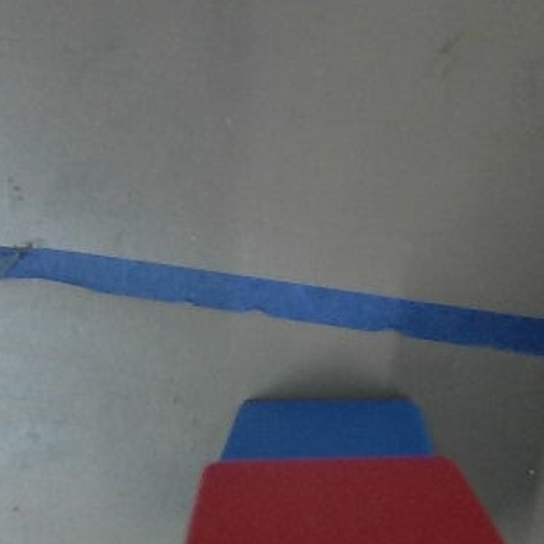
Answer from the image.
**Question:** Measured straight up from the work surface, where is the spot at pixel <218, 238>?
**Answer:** 0.0 cm

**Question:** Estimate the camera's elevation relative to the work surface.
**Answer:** 20.9 cm

